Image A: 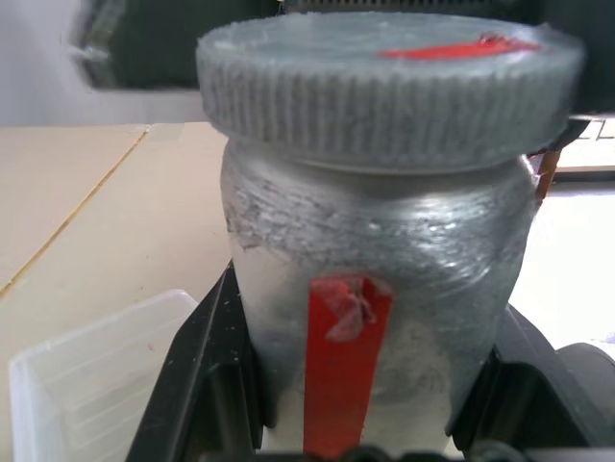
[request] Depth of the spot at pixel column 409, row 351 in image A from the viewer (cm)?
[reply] 5.5 centimeters.
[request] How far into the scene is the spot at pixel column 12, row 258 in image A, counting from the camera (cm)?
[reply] 34.4 centimeters.
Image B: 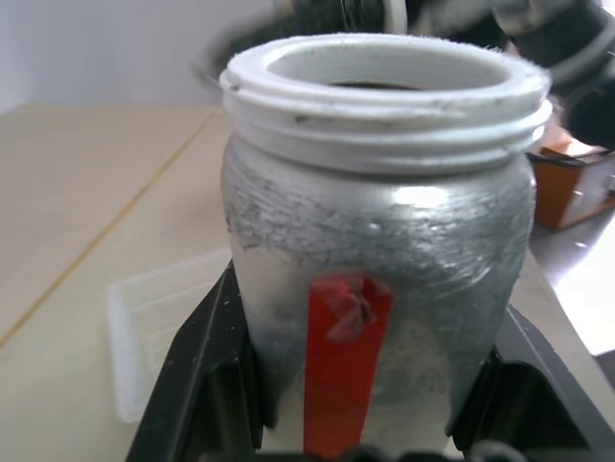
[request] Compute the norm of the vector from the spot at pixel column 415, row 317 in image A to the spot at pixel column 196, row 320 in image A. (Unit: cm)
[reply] 3.8 centimeters.
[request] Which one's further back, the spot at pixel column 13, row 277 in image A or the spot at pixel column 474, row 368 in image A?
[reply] The spot at pixel column 13, row 277 in image A.
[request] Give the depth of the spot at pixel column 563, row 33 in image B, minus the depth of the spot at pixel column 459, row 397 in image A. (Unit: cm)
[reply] 18.0 centimeters.
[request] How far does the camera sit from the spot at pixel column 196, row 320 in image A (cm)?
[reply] 6.7 centimeters.
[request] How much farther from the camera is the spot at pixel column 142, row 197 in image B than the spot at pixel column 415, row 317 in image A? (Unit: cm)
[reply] 34.9 centimeters.
